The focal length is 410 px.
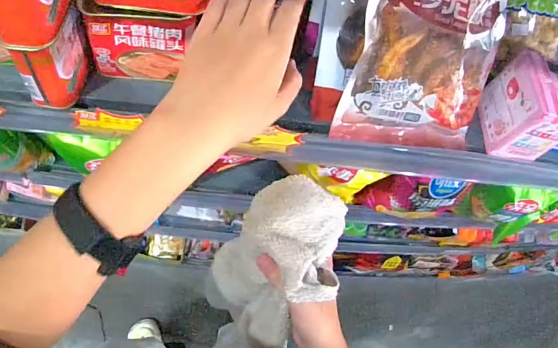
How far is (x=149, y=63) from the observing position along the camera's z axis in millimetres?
338

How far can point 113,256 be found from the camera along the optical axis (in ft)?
0.788

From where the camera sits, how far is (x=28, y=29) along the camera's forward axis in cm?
23.5

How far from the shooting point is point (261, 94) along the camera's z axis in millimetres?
262

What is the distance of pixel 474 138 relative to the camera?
0.429m

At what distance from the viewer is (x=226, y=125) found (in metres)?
0.254

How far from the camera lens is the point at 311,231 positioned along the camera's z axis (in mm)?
328

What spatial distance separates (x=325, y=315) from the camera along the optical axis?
1.135 feet

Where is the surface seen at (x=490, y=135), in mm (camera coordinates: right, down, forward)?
(239, -38, 410)

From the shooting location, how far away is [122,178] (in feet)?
0.751
